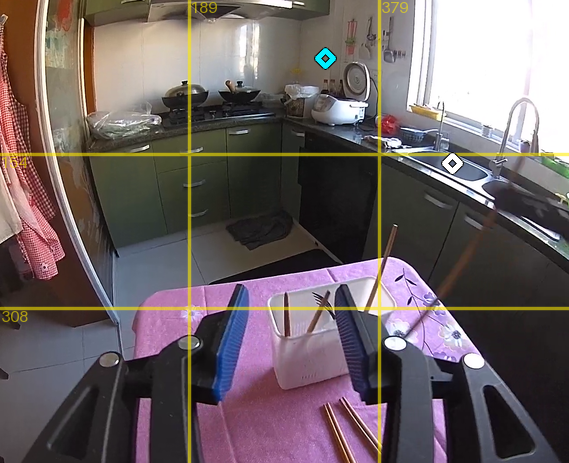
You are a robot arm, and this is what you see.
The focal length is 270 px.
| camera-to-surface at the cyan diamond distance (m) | 1.83 |
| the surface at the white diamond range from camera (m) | 1.16 |
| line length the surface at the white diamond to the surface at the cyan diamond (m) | 1.34 |
